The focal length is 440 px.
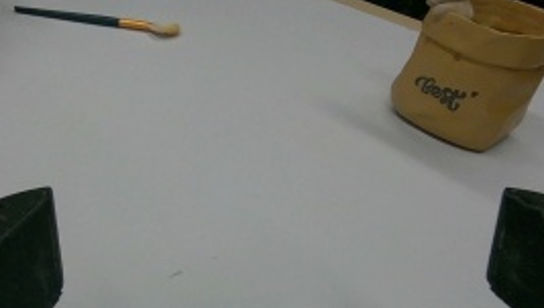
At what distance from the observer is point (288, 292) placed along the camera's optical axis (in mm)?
185

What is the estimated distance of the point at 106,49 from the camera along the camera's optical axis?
0.362 m

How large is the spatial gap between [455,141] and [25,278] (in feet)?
0.899

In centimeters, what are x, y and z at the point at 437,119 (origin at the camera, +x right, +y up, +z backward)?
(10.4, 2.2, -29.3)

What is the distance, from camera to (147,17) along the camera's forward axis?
432 millimetres

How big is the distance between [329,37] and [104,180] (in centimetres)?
28.3

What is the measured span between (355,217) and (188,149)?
0.338 ft

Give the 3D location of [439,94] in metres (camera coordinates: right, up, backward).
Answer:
(0.103, 0.036, -0.286)

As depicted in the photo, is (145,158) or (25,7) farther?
(25,7)

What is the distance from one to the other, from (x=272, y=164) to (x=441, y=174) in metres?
0.101

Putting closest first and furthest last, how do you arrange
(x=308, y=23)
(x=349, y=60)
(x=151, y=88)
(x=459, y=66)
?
(x=459, y=66) → (x=151, y=88) → (x=349, y=60) → (x=308, y=23)

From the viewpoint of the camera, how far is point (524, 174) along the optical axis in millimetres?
281

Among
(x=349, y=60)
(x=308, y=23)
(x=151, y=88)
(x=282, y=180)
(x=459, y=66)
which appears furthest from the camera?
(x=308, y=23)

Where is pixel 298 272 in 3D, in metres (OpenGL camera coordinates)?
(0.011, -0.052, -0.196)

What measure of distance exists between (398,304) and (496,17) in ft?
0.708

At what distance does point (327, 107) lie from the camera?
32.3cm

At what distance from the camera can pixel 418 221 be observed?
0.764ft

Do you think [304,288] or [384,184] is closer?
[304,288]

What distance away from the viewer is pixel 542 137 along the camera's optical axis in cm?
31.9

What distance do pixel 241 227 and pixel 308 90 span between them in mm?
156

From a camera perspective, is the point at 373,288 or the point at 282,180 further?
the point at 282,180

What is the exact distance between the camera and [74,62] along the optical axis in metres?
0.337

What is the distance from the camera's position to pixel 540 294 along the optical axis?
0.267ft
